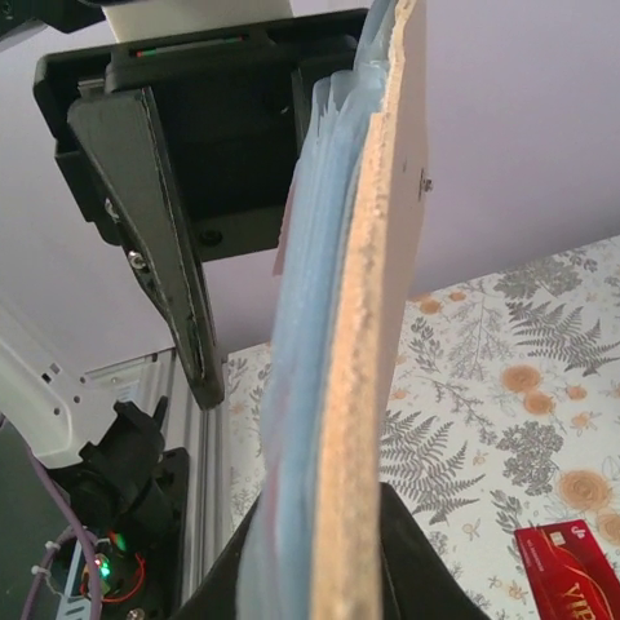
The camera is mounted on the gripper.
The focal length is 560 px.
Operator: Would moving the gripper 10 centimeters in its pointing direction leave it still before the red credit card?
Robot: yes
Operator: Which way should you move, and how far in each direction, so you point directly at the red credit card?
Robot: Translate 18.1 centimeters to the right and 28.8 centimeters down.
